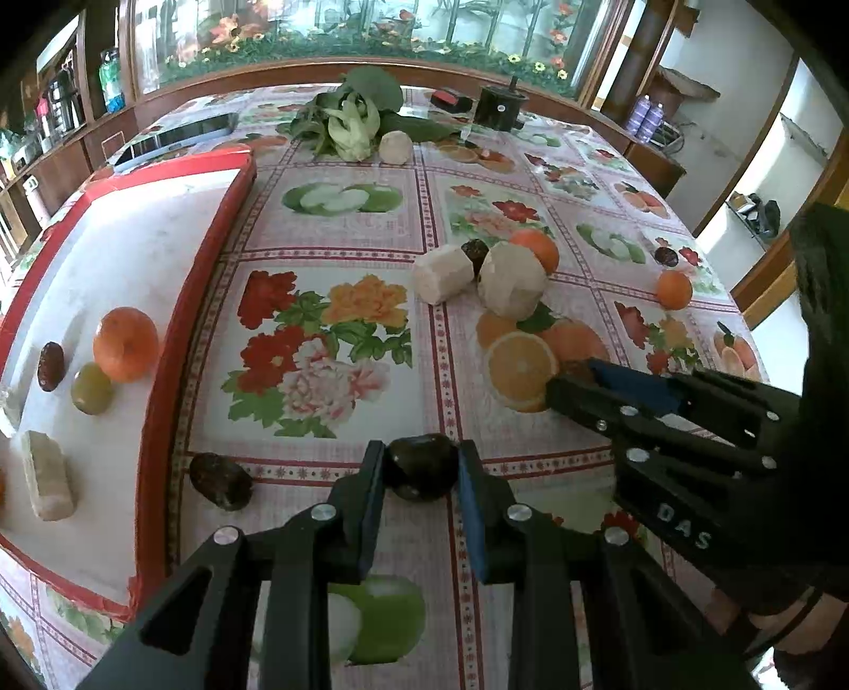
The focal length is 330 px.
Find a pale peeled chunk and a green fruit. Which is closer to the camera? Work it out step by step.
Pale peeled chunk: at (443, 272), depth ≈ 15.5 cm
Green fruit: at (390, 602), depth ≈ 9.9 cm
Compare the depths: 9.9 < 15.5
Answer: green fruit
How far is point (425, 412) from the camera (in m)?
0.141
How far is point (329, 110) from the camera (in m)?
0.228
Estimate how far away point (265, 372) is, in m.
0.136
